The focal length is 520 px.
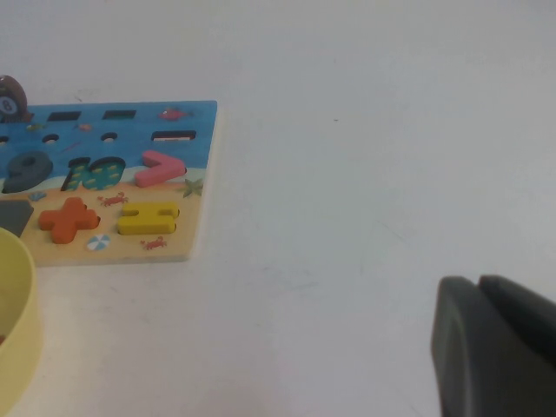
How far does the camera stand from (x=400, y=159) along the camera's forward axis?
38.2cm

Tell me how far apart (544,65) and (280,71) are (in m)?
0.233

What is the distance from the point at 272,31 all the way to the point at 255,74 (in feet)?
0.276

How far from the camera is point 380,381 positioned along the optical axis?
0.808 ft

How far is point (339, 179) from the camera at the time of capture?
37.1 centimetres

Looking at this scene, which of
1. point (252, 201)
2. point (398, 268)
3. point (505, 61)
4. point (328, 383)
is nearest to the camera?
point (328, 383)

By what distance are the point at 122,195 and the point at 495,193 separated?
252 mm

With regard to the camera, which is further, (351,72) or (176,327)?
(351,72)

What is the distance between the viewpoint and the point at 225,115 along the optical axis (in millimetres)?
449

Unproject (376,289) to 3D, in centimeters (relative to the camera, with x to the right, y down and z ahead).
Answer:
(5.8, 4.2, 29.0)

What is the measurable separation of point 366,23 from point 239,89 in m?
0.168

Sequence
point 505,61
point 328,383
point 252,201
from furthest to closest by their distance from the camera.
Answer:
point 505,61, point 252,201, point 328,383

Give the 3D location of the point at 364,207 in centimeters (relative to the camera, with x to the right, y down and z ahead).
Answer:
(6.2, -0.5, 34.5)

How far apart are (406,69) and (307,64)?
9.2cm

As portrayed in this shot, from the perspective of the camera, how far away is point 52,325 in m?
0.301

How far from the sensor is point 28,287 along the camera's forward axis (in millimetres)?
283

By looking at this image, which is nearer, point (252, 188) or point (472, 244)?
point (472, 244)

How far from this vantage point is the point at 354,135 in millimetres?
411

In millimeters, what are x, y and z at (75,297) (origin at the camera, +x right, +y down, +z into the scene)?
(-116, 49, 313)

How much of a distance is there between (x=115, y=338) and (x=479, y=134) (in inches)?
11.54

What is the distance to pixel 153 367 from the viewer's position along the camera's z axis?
269 mm

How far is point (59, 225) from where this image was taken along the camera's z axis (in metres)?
0.345

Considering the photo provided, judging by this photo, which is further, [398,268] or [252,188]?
[252,188]
